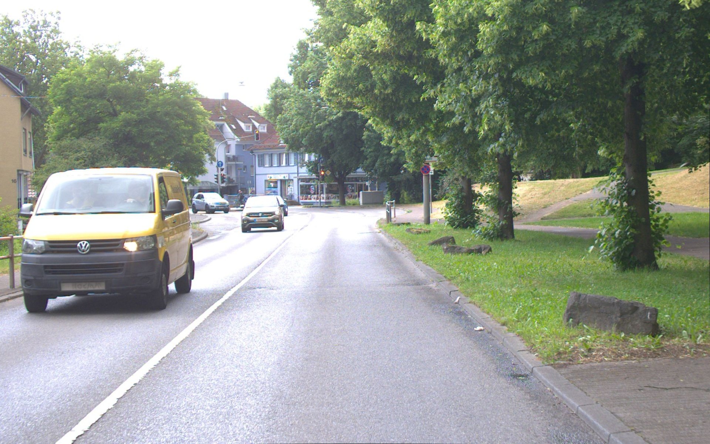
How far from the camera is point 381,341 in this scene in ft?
43.6

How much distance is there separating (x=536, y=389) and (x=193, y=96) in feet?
133

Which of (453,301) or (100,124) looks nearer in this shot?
(453,301)

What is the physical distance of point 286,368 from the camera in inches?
442

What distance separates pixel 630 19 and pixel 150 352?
7.60 metres

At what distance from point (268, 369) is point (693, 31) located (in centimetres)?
806

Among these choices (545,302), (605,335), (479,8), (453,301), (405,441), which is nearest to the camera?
(405,441)

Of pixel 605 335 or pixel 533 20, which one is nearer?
pixel 605 335

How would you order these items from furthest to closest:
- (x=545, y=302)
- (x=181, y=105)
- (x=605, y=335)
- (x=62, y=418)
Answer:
(x=181, y=105) > (x=545, y=302) > (x=605, y=335) > (x=62, y=418)

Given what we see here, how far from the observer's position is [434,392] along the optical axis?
9.90 metres

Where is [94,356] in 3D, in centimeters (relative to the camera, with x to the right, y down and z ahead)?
(-250, 133, 1224)

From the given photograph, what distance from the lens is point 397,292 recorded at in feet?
63.7

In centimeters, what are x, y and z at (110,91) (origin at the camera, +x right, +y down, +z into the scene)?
(-960, -495, 5016)

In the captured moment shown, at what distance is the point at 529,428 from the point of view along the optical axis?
27.9 feet

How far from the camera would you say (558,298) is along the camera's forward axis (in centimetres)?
1556

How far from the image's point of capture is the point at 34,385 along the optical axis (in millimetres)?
10424

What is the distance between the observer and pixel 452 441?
7985 mm

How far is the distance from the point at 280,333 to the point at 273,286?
6.98m

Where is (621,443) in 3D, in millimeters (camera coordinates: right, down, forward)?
(1640, 1366, 7725)

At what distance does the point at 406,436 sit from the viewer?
8.09 m

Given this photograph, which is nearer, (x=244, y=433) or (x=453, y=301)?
(x=244, y=433)

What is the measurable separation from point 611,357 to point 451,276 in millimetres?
10984

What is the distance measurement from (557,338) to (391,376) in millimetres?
1963
